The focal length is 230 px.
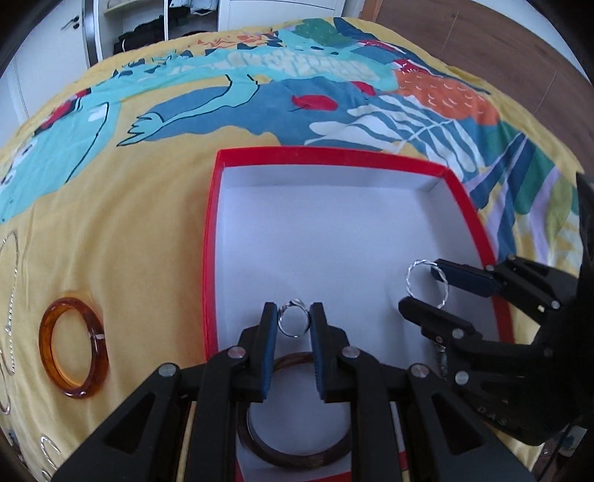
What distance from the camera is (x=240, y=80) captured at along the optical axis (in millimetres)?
268

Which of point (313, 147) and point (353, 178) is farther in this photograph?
point (353, 178)

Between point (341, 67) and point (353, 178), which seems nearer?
point (353, 178)

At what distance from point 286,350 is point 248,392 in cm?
5.7

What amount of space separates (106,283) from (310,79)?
38.6 centimetres

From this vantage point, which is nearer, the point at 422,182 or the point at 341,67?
the point at 422,182

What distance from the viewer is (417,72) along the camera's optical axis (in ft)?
1.205

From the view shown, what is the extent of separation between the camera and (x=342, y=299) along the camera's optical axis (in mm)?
136

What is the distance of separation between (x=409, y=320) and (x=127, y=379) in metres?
0.182

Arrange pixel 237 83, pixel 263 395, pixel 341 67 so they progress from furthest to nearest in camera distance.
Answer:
pixel 341 67, pixel 237 83, pixel 263 395

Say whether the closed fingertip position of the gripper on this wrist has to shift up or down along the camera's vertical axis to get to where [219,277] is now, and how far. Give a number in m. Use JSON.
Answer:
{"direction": "up", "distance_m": 0.018}

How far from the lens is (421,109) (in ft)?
1.030

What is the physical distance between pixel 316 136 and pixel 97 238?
0.720ft

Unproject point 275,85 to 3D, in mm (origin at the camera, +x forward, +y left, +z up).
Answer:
(271, 27, 242)

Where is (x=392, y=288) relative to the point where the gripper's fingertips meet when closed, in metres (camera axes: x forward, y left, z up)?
(0.016, -0.069, 0.008)

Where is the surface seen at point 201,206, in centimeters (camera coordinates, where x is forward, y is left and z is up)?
(15.1, 6.6, 3.1)

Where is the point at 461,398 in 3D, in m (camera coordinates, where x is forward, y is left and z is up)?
(0.063, -0.073, -0.065)

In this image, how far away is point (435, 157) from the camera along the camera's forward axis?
0.228 meters

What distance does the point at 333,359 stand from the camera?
0.075 metres

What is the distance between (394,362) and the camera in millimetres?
123

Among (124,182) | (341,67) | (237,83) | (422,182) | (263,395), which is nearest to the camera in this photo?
(263,395)

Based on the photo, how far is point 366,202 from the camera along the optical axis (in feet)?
0.574

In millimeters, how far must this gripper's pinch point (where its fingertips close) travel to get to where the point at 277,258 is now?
33

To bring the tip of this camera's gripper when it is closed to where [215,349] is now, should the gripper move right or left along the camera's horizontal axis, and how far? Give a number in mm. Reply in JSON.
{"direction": "left", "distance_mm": 37}

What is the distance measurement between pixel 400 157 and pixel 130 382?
0.249 m

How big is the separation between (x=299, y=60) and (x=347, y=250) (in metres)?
0.442

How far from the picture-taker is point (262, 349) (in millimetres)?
78
